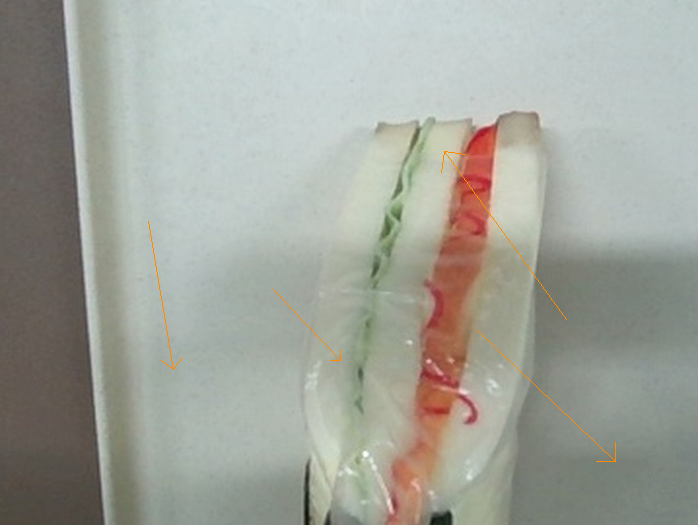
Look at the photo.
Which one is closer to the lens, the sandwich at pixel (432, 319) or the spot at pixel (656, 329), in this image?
The sandwich at pixel (432, 319).
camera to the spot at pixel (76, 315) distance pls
Around 24.4 cm.
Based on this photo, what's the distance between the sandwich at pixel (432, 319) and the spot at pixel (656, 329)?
Around 9.3 cm.
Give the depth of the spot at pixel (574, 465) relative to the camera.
Around 22.7 cm.
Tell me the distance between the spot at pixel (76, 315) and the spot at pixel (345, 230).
Around 10.3 cm.
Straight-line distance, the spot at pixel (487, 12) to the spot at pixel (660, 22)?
Around 4.8 cm.
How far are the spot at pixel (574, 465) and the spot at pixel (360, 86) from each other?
Around 13.2 cm.
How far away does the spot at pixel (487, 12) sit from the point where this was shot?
Around 20.9 cm.
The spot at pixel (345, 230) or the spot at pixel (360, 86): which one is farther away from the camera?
The spot at pixel (360, 86).
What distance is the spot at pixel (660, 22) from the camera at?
Around 20.4 cm.
